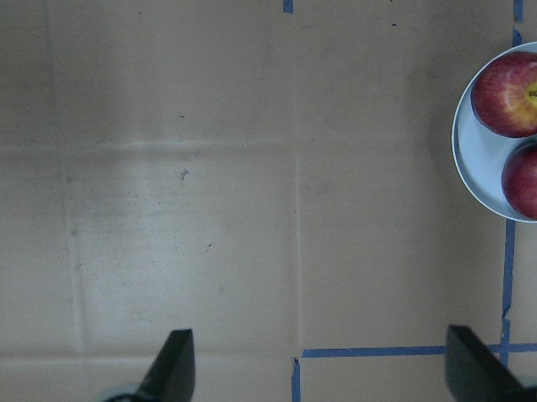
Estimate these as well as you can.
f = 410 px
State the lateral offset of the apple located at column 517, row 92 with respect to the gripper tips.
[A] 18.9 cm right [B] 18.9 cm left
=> [A] 18.9 cm right
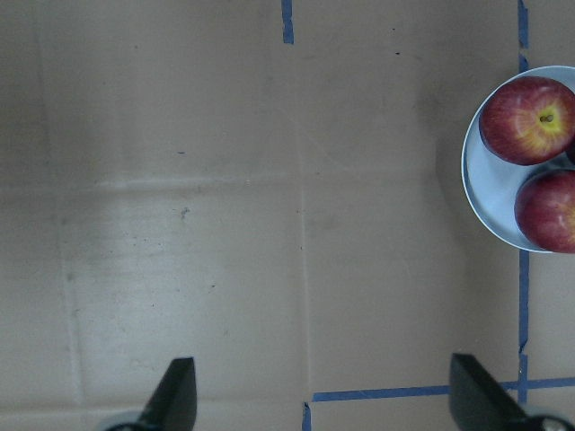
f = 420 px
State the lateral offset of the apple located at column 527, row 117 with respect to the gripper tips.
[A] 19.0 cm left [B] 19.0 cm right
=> [B] 19.0 cm right
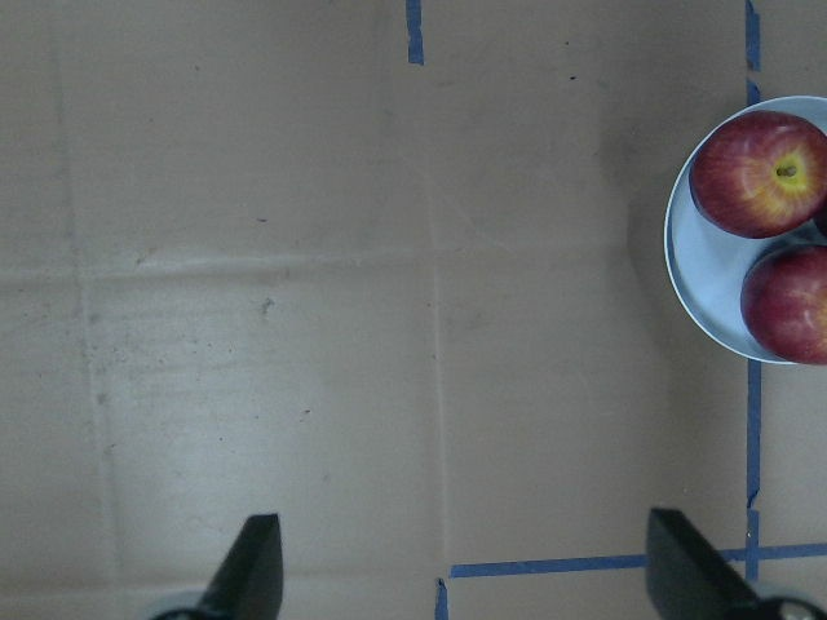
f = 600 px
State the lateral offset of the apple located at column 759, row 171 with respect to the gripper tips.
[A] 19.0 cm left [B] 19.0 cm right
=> [B] 19.0 cm right
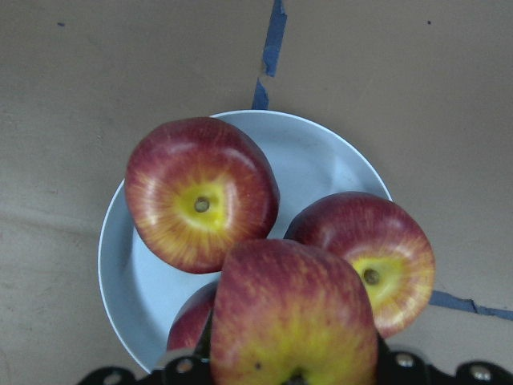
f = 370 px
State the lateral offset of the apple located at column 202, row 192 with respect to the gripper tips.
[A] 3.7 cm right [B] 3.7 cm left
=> [B] 3.7 cm left
